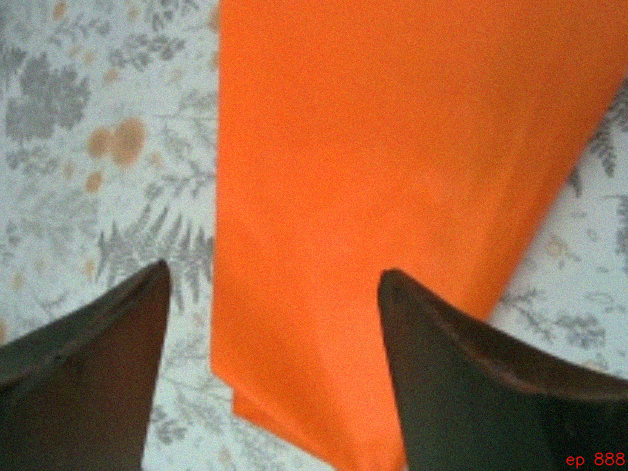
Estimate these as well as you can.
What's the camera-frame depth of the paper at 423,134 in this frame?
287 millimetres

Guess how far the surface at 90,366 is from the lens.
87 millimetres

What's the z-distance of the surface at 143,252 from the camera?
444 millimetres

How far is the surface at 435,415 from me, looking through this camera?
101 millimetres

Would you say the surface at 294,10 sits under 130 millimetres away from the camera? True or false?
false

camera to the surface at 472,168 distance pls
276 millimetres

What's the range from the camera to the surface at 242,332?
333 millimetres

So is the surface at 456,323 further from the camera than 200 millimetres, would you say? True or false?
false

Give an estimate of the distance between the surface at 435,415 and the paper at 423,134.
210 millimetres

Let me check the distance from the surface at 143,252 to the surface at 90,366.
373 millimetres

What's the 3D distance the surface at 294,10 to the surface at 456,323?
274 millimetres

